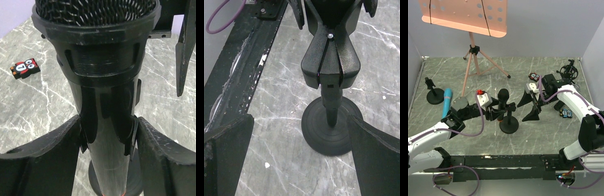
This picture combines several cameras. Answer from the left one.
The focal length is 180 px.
<question>How close are the fingertips to the microphone located at 108,81, distance-wise (millimetres)?</question>
<answer>It's 72 millimetres.</answer>
